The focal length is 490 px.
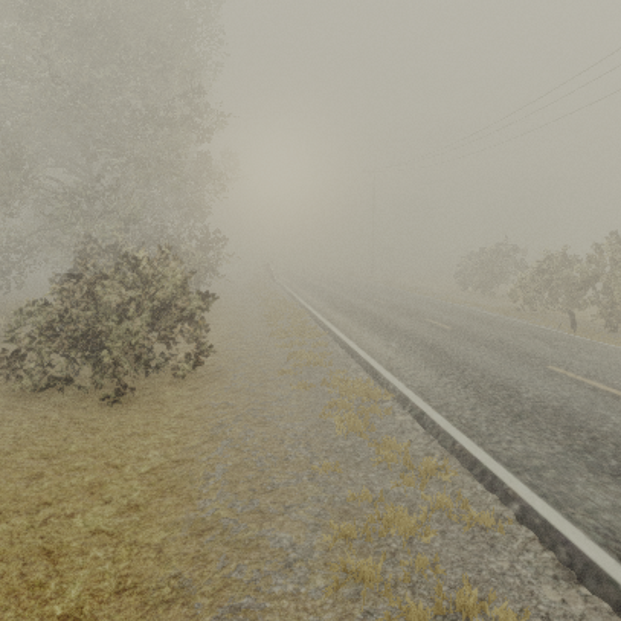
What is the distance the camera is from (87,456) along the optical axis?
8.02 m

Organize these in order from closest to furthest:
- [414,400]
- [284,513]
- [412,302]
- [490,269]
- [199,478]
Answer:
[284,513] < [199,478] < [414,400] < [412,302] < [490,269]

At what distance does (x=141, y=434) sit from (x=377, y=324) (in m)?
10.2

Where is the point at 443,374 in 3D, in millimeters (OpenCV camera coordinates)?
(2906, 1337, 10658)

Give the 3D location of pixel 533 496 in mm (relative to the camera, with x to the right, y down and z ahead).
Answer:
(2540, 2071, 5682)

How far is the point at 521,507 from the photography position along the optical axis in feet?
18.4

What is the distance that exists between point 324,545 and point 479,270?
28.4 metres

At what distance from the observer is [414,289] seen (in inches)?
1324

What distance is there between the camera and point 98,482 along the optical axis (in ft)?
23.5

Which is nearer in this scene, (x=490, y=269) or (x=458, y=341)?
(x=458, y=341)

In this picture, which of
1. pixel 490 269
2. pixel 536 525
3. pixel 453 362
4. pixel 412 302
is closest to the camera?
pixel 536 525

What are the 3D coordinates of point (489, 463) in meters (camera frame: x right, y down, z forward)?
(2.36, 1.96, 6.56)

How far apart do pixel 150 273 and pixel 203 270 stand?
38.6 feet

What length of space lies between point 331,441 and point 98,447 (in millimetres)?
3722

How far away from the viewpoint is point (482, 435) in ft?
24.3

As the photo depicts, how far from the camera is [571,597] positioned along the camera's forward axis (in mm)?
4345

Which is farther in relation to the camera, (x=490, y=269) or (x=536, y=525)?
(x=490, y=269)

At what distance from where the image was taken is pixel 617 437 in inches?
275

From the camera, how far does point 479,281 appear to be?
30517 mm

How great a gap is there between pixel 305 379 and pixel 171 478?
4.64 metres

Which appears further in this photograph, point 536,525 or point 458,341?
point 458,341

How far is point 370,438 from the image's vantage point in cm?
789

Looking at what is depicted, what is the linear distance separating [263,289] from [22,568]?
1178 inches
